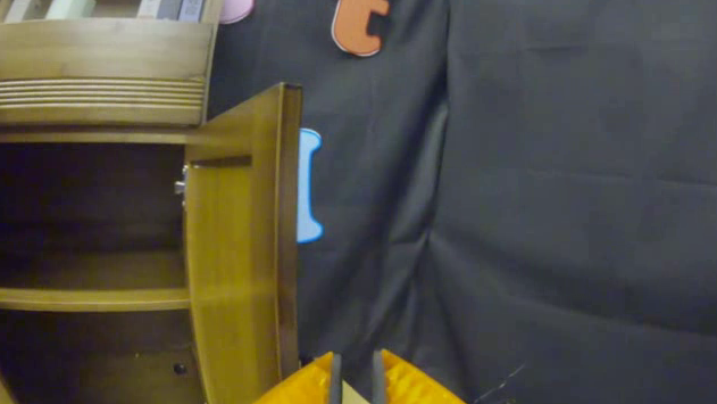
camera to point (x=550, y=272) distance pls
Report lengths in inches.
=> 27.6
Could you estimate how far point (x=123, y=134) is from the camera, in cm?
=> 31.6
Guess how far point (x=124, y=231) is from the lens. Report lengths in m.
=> 0.562
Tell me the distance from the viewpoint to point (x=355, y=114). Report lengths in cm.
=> 88.8
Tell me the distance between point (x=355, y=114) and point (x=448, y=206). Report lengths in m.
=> 0.367
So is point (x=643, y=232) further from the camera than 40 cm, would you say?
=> yes
